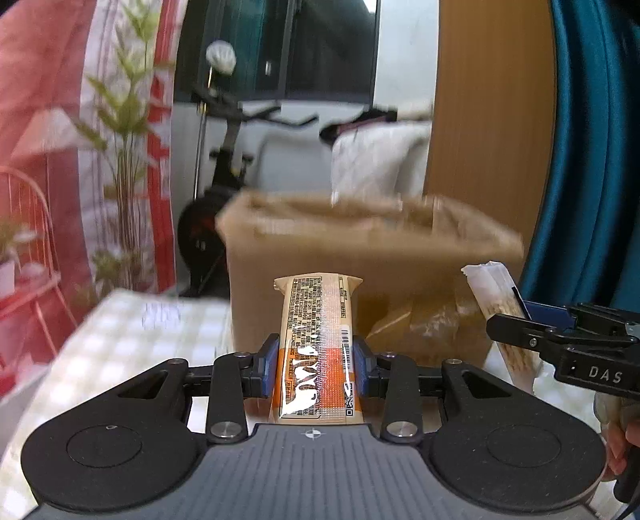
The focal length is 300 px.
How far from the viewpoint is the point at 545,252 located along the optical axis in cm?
59.1

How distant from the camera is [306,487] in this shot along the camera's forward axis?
1.74 inches

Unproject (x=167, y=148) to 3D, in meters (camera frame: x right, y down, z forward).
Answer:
(-0.557, -0.454, 0.933)

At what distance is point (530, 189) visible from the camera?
0.577 metres

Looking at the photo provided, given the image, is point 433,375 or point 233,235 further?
point 233,235

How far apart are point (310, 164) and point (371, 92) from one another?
480 millimetres

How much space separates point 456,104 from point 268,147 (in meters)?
1.053

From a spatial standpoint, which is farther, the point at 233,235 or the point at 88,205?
the point at 88,205

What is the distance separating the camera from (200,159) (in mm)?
1494

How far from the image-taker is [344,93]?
1312mm

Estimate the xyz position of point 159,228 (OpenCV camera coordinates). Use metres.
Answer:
(-0.602, -0.166, 1.007)

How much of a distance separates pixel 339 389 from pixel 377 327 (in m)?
0.161

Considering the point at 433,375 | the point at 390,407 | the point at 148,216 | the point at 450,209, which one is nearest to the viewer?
the point at 390,407

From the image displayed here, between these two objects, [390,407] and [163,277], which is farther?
[163,277]

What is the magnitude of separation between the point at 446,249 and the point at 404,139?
689 mm

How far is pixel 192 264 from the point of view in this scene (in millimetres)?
1425

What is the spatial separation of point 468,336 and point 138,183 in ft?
3.399

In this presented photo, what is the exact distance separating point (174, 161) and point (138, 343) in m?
1.275

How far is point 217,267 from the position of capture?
139.5cm

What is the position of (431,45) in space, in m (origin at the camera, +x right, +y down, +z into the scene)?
(0.479, -0.973, 0.942)

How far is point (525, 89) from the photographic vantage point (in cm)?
48.6

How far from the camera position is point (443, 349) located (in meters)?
0.280

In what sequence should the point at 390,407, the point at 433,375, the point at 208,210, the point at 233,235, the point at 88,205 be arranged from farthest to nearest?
the point at 208,210
the point at 88,205
the point at 233,235
the point at 433,375
the point at 390,407
